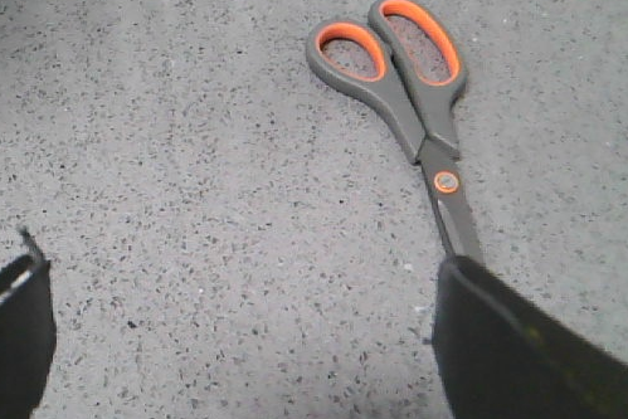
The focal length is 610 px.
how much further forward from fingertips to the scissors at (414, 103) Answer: Around 19.1 cm forward.
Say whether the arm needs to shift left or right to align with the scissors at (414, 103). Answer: Right, as far as I can tell.
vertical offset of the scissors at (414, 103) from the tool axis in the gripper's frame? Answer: It's 2.5 cm down.
